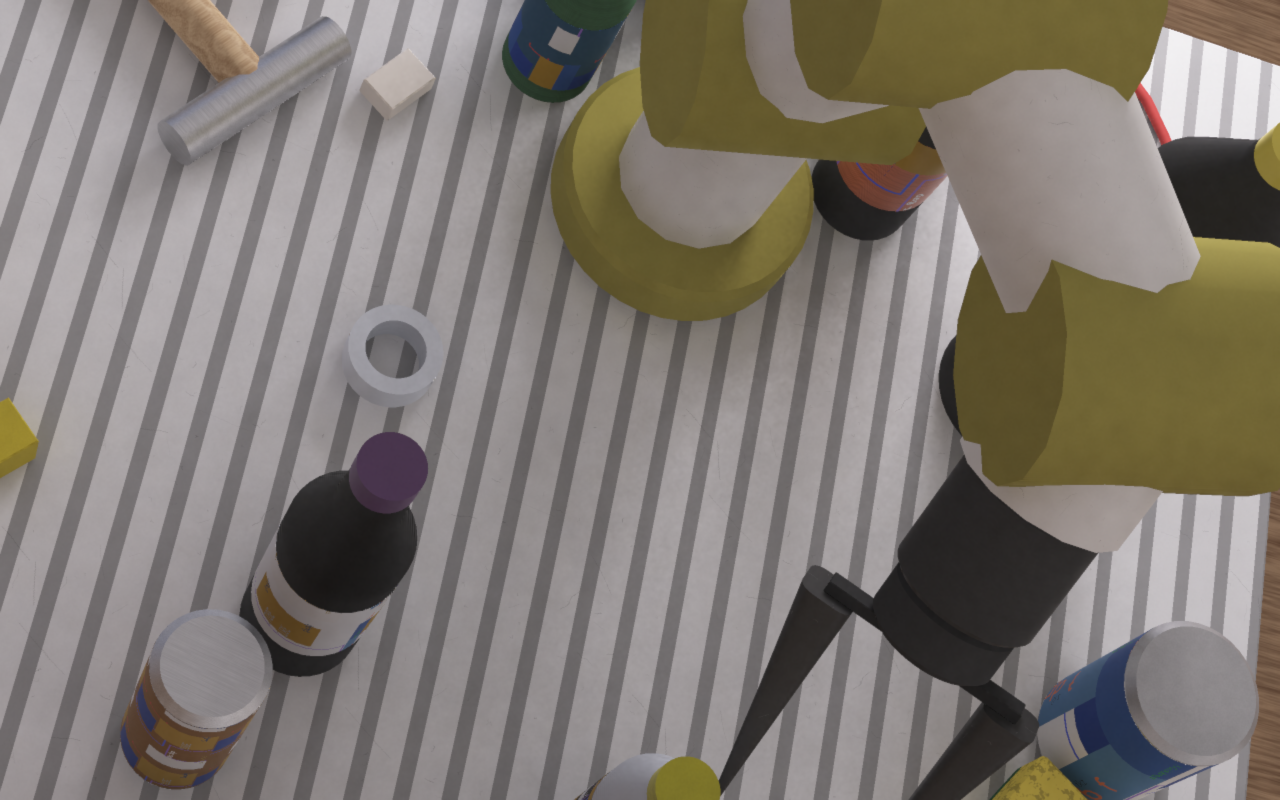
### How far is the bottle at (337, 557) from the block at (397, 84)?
0.35 m

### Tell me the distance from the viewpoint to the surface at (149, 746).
1.12 m

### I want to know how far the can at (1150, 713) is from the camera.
1.22 m

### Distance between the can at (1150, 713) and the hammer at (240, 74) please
0.57 m

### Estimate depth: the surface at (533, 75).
1.35 m

